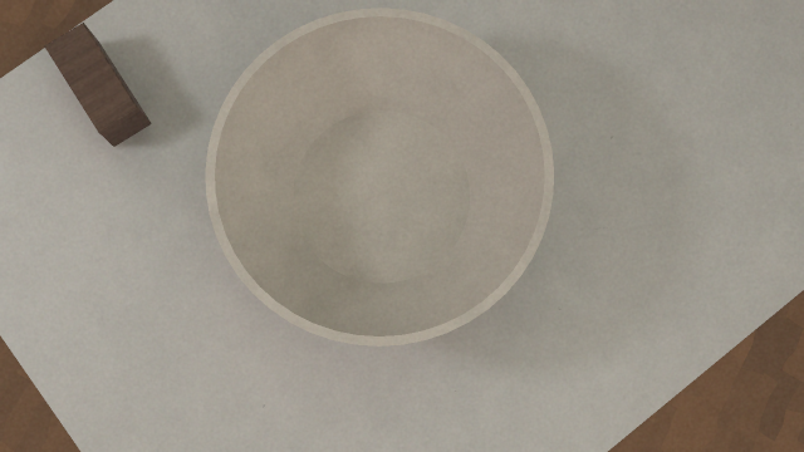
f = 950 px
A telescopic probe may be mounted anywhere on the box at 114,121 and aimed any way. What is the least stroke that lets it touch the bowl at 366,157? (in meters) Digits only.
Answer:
0.056
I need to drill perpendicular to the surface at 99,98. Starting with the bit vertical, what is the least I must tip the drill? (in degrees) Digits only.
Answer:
0
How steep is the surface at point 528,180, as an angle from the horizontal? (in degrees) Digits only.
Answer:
62
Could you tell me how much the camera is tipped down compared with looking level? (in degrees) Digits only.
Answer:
79
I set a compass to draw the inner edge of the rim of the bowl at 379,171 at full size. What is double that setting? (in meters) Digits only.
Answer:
0.161
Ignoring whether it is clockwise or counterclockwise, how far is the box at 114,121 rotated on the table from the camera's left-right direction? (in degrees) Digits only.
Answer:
56
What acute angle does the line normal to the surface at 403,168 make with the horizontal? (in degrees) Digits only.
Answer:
90
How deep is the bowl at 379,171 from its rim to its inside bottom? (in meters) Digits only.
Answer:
0.053
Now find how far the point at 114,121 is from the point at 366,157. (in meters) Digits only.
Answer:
0.134
